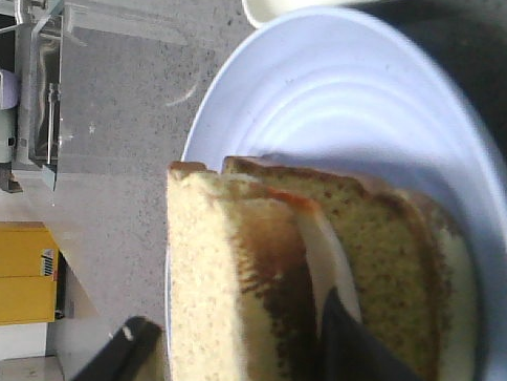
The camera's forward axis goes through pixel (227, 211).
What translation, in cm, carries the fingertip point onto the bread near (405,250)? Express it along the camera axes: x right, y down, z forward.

(4.7, -2.1, 2.7)

